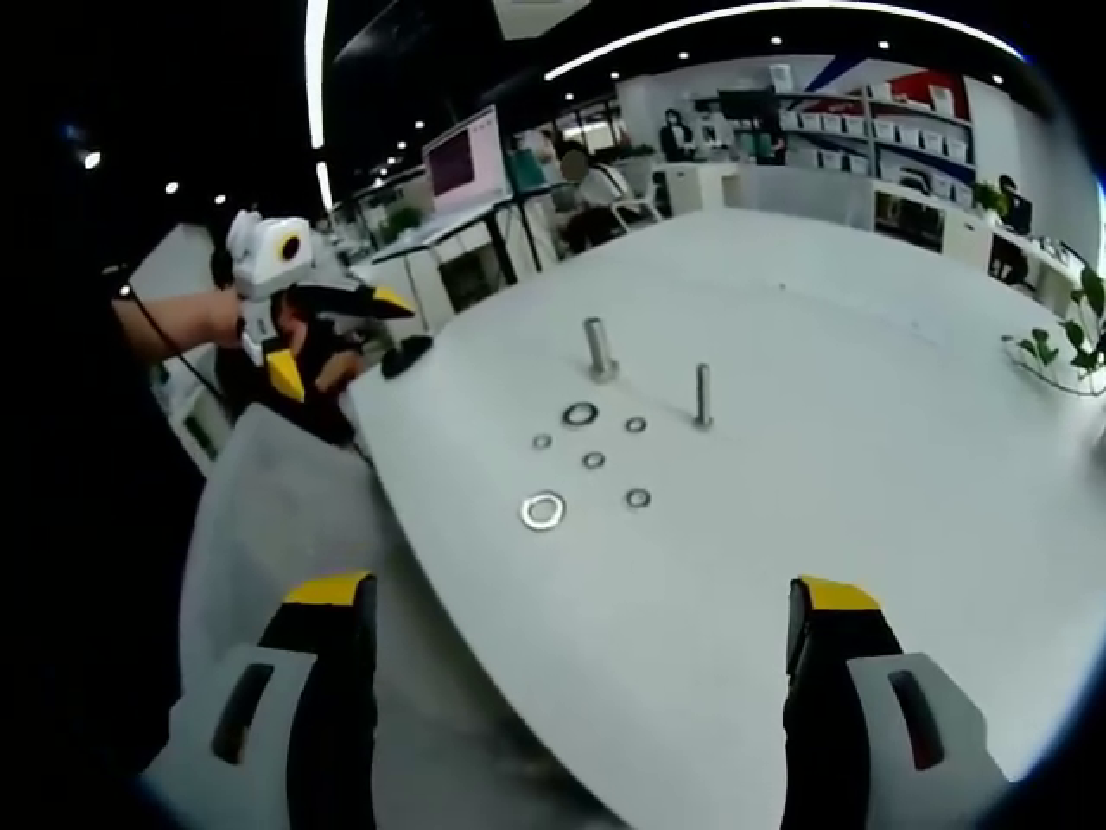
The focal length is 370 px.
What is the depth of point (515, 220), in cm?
216.5
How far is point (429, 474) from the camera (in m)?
0.342
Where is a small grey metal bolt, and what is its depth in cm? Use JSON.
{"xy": [605, 367], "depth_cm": 37.8}
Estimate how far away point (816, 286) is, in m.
0.450
